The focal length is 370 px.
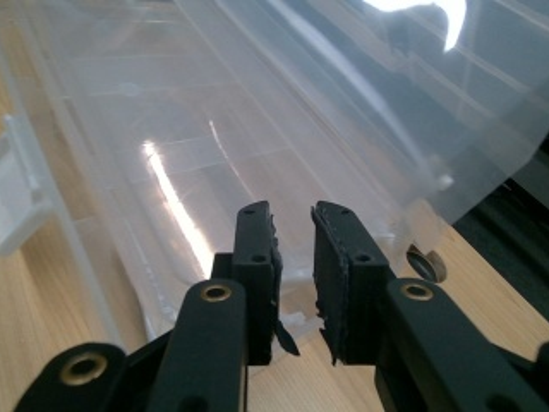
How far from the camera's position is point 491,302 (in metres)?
0.396

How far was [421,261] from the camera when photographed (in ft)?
1.316

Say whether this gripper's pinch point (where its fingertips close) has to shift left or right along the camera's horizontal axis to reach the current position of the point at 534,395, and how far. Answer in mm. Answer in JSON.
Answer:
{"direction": "right", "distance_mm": 28}

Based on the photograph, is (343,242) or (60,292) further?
(60,292)

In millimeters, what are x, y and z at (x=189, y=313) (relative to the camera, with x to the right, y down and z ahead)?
(-15, 19, 64)

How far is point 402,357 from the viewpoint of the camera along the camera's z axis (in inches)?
2.47

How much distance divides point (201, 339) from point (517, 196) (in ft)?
7.181

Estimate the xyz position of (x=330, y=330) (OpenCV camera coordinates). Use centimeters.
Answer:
(1.3, 2.9, 8.7)

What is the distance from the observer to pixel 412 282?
7.3cm

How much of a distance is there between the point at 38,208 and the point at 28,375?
105 millimetres

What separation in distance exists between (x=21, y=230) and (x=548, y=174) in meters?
1.691

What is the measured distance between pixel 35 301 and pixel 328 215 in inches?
9.23

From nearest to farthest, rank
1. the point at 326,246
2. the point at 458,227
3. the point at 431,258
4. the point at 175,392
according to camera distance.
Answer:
the point at 175,392, the point at 326,246, the point at 431,258, the point at 458,227

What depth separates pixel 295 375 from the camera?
273 mm

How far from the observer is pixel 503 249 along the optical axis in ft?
5.322

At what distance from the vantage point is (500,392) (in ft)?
0.159

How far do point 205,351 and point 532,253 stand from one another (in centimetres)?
199.0

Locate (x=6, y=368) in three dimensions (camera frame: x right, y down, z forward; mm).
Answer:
(-159, 96, 214)

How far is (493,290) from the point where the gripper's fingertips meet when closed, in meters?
0.385

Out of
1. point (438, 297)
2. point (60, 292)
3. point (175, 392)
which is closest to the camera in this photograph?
point (175, 392)

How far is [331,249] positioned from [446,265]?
37.2 centimetres

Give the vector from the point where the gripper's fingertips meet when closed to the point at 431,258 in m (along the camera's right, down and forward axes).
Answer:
(0.165, 0.050, 0.296)

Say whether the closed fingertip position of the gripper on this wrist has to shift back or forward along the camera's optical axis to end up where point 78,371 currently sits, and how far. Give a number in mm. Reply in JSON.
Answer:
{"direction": "back", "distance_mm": 58}

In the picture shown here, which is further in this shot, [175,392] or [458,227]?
[458,227]

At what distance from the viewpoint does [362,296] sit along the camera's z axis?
76 millimetres

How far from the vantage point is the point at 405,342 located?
6.2 cm
